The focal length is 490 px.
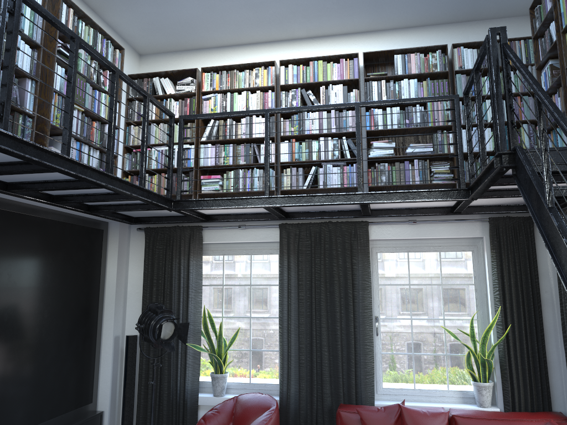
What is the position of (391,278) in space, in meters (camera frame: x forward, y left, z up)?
(5.11, -1.12, -0.89)

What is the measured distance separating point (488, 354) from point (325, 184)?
7.31 ft

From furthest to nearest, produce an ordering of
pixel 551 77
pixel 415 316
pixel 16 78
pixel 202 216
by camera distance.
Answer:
pixel 202 216, pixel 415 316, pixel 551 77, pixel 16 78

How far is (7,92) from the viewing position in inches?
102

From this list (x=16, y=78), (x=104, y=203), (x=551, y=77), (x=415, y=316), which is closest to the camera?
(x=16, y=78)

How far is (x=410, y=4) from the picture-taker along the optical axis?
4.96 metres

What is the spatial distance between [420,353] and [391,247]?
3.56 ft

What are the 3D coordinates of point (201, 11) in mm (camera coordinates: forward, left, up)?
(5078, 845, 1879)

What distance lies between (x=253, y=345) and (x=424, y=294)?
1882 mm

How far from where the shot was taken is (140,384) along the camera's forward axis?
5202 mm

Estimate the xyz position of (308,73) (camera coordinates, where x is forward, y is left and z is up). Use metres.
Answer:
(5.28, -0.27, 1.29)

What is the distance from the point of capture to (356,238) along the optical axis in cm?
504

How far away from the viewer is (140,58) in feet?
19.8

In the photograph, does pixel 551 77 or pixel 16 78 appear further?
pixel 551 77

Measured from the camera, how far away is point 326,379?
4.80 metres

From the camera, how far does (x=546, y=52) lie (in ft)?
13.6

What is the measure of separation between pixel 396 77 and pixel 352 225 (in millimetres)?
1602

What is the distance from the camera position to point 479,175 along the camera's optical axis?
3552mm

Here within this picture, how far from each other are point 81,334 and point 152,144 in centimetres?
210

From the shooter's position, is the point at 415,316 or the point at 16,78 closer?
the point at 16,78

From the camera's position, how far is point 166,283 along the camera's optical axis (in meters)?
5.35

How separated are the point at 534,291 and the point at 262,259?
8.90 feet

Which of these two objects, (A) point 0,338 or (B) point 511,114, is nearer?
(B) point 511,114
